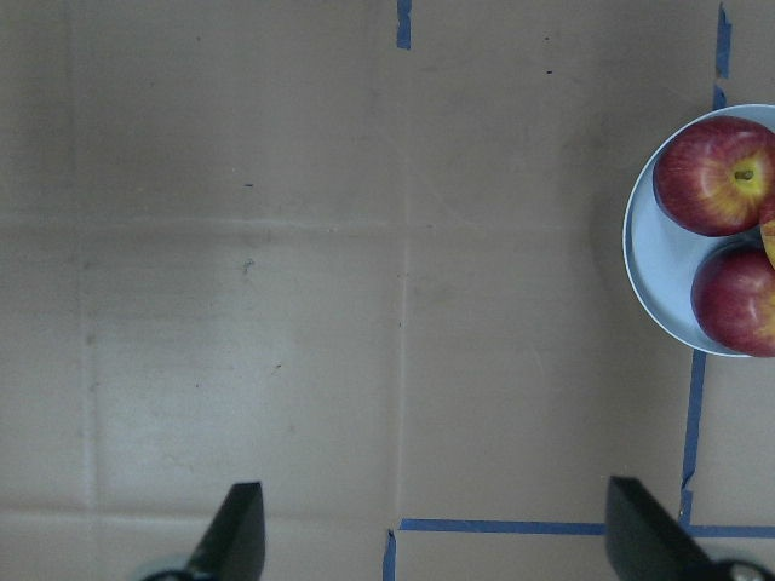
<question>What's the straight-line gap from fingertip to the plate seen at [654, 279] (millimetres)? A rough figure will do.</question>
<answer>~326 mm</answer>
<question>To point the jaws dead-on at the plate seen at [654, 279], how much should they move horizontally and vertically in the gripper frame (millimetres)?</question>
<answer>right 185 mm; up 43 mm</answer>
